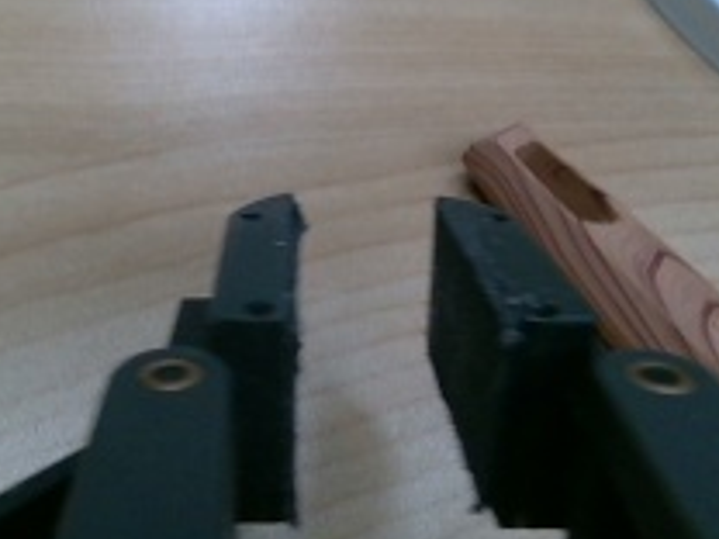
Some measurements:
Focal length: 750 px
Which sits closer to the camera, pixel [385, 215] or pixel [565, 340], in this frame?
The nearer one is pixel [565, 340].
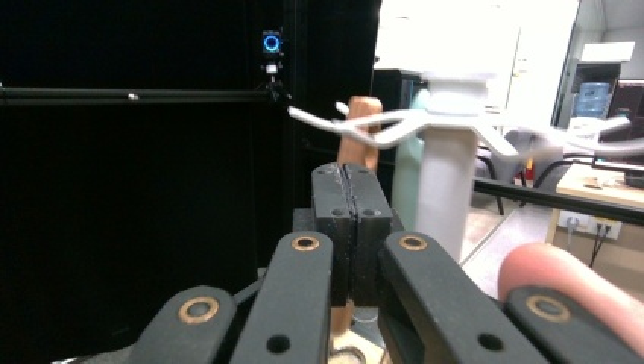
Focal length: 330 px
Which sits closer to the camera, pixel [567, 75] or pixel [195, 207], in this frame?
The nearer one is pixel [195, 207].
